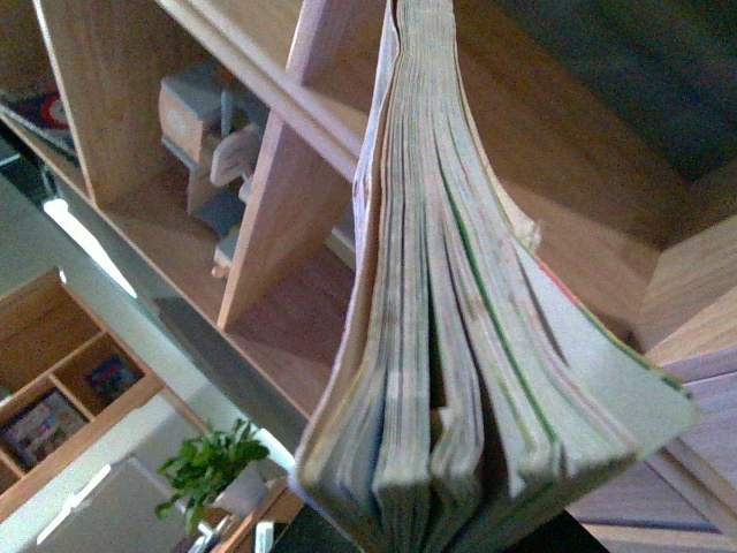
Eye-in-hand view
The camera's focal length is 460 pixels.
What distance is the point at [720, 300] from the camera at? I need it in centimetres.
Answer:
30.1
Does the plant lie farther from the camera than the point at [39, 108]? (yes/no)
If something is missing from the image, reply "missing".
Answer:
Yes.
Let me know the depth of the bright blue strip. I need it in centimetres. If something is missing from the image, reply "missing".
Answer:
missing
